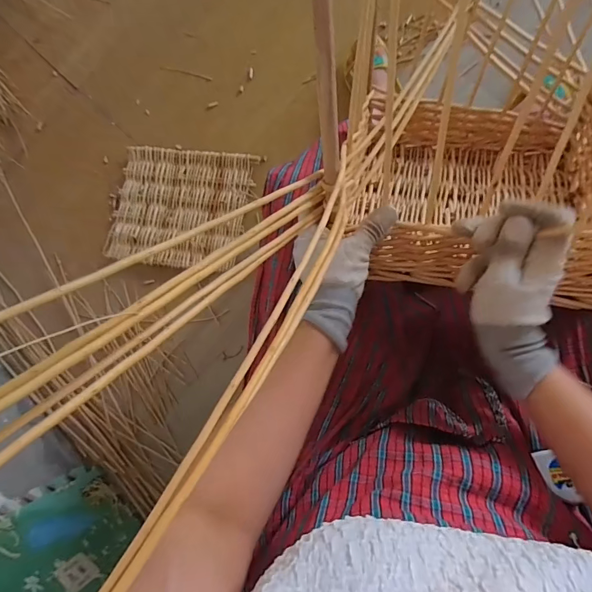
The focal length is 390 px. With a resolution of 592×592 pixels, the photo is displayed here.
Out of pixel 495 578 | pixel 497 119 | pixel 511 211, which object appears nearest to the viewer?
pixel 495 578

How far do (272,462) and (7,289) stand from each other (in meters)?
0.90

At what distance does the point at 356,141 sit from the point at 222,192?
0.47 metres

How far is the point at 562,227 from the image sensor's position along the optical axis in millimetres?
316

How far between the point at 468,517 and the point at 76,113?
1.12 m

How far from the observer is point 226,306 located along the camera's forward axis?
861mm

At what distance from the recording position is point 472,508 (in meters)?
0.32

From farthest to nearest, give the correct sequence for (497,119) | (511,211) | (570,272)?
(497,119)
(570,272)
(511,211)

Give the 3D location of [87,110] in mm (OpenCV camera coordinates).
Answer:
(-511, -456, 945)

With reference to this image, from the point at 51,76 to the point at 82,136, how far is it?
184 millimetres

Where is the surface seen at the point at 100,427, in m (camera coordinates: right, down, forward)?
(-0.449, 0.301, 0.886)

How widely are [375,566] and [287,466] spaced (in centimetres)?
15.7

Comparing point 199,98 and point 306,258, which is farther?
point 199,98

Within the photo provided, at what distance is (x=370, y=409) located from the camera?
1.449ft

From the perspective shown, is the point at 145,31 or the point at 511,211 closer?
the point at 511,211

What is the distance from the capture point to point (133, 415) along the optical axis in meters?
0.86

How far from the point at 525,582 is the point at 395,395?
26.8 centimetres

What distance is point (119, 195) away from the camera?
89.3 cm

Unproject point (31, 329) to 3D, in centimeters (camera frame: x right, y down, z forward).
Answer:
(-64.3, 8.0, 93.4)

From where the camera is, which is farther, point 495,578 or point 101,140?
point 101,140

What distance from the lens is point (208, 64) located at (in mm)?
899

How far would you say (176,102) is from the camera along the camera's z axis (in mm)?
907

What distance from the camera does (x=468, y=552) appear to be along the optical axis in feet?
0.70
